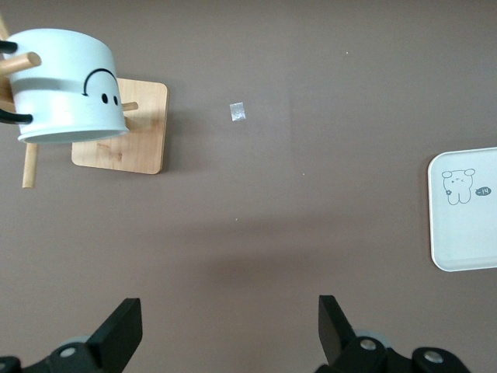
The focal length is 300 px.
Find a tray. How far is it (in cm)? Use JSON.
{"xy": [461, 176], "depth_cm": 53.6}
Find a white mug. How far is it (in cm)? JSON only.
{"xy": [66, 97], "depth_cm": 25.7}
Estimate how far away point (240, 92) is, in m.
0.527
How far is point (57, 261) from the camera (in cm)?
56.2
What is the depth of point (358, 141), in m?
0.533
